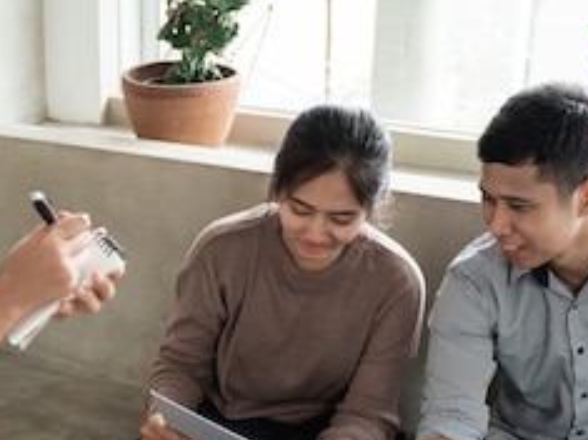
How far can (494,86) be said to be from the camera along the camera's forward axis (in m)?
2.88

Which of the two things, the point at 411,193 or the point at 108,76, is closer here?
the point at 411,193

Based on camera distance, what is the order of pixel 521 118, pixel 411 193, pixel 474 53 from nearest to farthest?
pixel 521 118 → pixel 411 193 → pixel 474 53

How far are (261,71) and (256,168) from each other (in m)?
0.64

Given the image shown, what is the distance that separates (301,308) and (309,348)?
0.08 m

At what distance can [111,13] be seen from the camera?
3136 millimetres

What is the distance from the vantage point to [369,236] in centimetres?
223

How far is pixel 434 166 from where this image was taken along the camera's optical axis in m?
2.89

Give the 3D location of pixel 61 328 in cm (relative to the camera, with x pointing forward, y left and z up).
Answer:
(287, 60, -28)

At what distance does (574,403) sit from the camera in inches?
82.6

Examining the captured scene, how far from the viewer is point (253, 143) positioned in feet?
10.2

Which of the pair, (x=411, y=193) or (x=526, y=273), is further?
(x=411, y=193)

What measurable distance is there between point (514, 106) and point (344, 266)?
18.0 inches

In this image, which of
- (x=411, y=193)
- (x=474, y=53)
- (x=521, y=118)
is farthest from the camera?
(x=474, y=53)

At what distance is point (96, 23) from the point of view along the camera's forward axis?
308cm

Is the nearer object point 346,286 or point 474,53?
point 346,286

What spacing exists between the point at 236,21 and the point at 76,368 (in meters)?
0.97

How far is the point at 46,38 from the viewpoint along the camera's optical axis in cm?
315

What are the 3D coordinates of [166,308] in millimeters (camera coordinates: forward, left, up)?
(2713, 308, -214)

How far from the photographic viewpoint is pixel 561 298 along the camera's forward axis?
2063mm

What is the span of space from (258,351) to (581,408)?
0.61 meters

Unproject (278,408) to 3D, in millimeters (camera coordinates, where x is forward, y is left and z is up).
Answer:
(2268, 31, -379)

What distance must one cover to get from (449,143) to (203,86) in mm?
619
